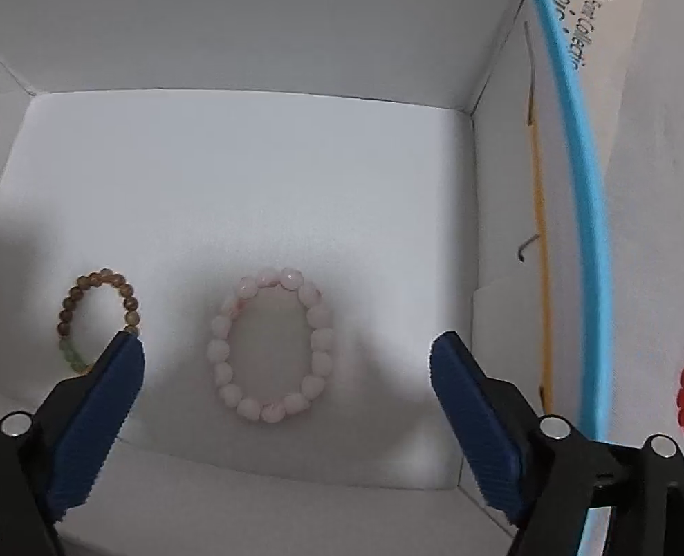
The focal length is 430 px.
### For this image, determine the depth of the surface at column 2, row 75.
Roughly 20.6 centimetres.

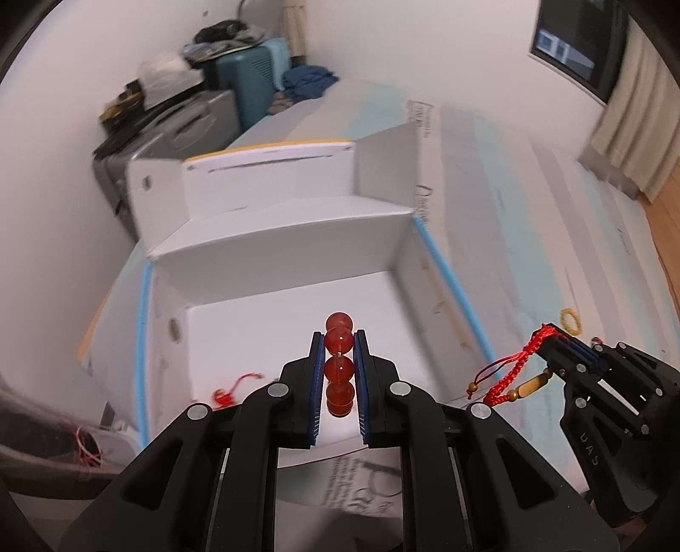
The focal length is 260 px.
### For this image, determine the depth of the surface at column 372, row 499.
Roughly 23.5 centimetres.

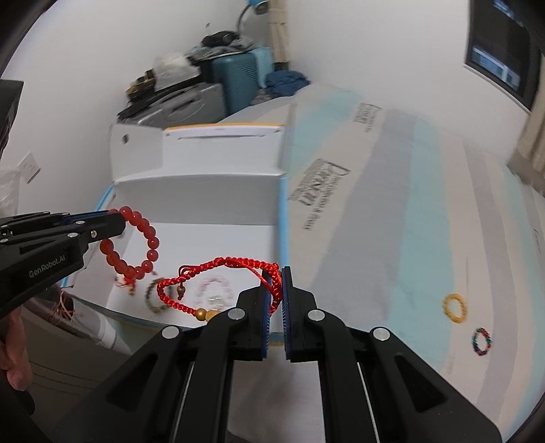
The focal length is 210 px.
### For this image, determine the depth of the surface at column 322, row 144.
Roughly 63.8 centimetres.

